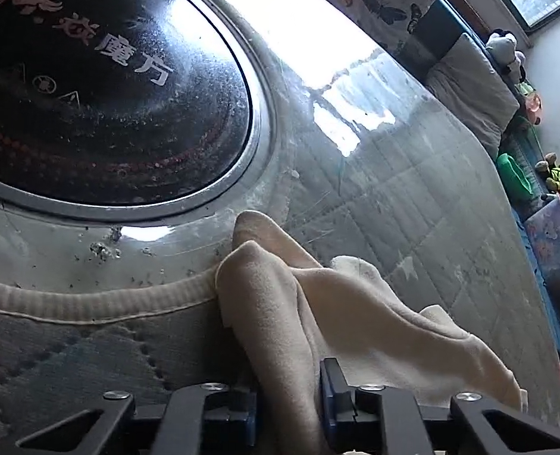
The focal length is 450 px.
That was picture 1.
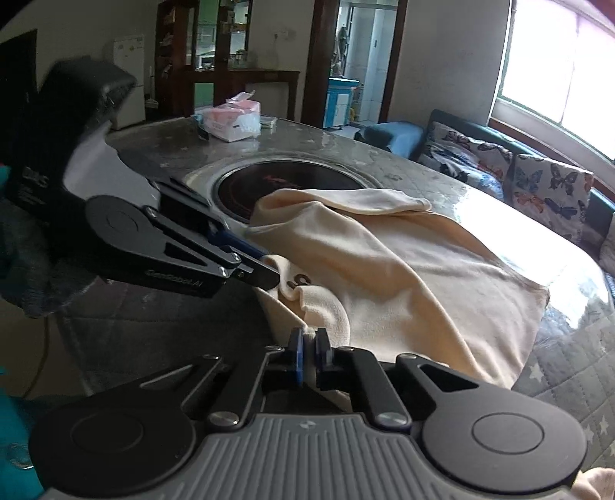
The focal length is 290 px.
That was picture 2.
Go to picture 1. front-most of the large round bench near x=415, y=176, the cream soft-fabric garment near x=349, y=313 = cream soft-fabric garment
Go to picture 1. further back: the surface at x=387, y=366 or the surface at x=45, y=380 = surface at x=387, y=366
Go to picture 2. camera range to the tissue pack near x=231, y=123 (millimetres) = 543
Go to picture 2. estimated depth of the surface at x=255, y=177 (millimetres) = 435
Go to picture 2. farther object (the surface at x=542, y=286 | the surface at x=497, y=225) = surface at x=497, y=225
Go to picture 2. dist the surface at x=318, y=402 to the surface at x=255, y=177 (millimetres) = 364
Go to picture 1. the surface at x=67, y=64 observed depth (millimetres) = 190
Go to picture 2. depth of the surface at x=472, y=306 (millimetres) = 249
